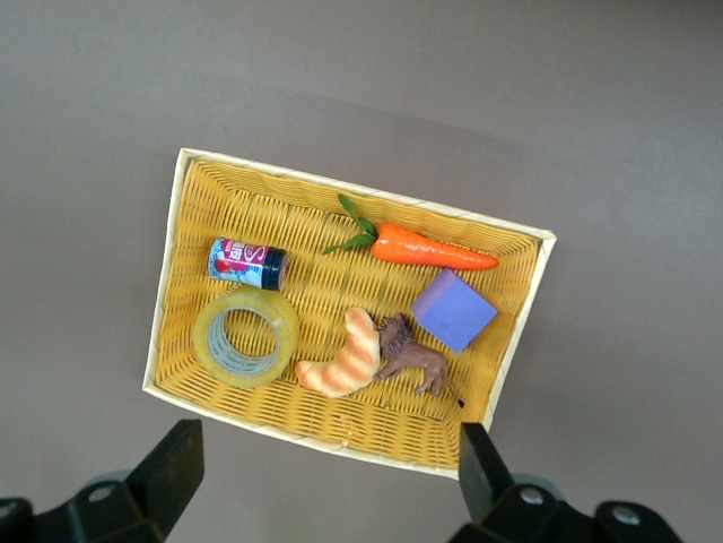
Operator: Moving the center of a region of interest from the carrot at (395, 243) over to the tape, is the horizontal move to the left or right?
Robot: Left
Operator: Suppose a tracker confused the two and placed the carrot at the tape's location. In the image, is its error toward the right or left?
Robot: Left
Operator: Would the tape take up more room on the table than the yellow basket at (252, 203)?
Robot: No
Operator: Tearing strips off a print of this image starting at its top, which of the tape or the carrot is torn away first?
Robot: The carrot
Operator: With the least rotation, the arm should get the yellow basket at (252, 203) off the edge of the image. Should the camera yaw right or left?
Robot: Right
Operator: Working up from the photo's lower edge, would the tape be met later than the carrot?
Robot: No
